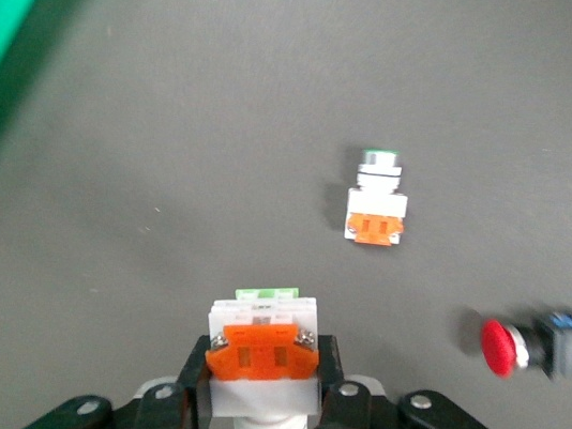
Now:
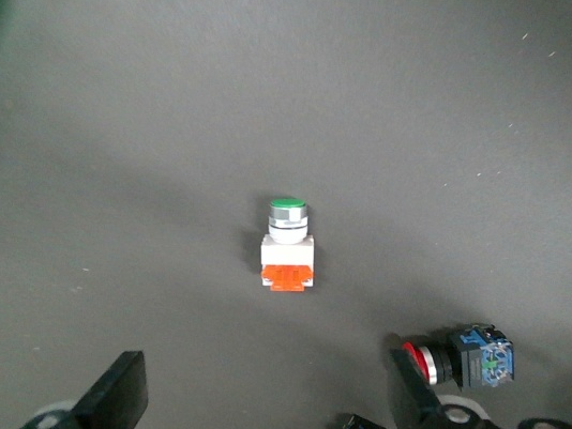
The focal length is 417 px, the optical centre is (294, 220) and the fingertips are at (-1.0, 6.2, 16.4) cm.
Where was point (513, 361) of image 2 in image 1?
out of view
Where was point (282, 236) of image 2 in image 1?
[371, 185]
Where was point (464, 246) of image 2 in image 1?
[562, 219]
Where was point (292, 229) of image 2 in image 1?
[384, 176]
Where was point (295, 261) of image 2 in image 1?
[384, 211]
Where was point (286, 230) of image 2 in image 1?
[377, 177]
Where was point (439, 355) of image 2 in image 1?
[530, 338]
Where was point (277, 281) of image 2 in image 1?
[363, 233]
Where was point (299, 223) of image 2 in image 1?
[391, 171]
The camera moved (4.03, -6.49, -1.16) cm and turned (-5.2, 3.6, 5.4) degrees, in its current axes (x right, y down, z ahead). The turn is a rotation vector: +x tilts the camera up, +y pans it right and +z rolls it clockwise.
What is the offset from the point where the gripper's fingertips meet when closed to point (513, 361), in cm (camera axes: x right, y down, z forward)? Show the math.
Match in image 1: out of view, so can't triangulate
Estimated depth ~ 31.0 cm
Right of the camera ~ 16.5 cm
Down from the camera ~ 10.6 cm
Offset = (right, down, depth) - fingertips = (16.5, 10.6, 31.0) - (-1.0, 6.2, 16.4) = (17.5, 4.4, 14.6) cm
Is that point where the fingertips would close? no
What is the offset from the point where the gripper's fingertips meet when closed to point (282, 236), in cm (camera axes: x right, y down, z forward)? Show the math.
Match in image 1: (371, 185)
Lens distortion: small
Without the rotation = (371, 185) rotated by (5.2, -3.6, -5.4) degrees = (340, 141)
Parallax in y = 141 - 236 = -95 px
Pixels from centre = 141 - 220 = -79 px
Depth = (focal length * move down - pixels from centre * move ahead) / parallax = (417 * (-6.49) - (-79) * (-1.16)) / (-95) = (-2706.33 - 91.64) / (-95) = -2797.97 / (-95) = 29.5 cm
Right of the camera = (x - centre x) * depth / focal length = (282 - 294) * 29.5 / 417 = -0.8 cm
Down from the camera = (y - centre y) * depth / focal length = (236 - 220) * 29.5 / 417 = 1.1 cm
Offset = (right, down, depth) - fingertips = (-0.8, 1.1, 29.5) - (-1.0, 6.2, 16.4) = (0.2, -5.1, 13.1) cm
Is that point where the fingertips would close? no
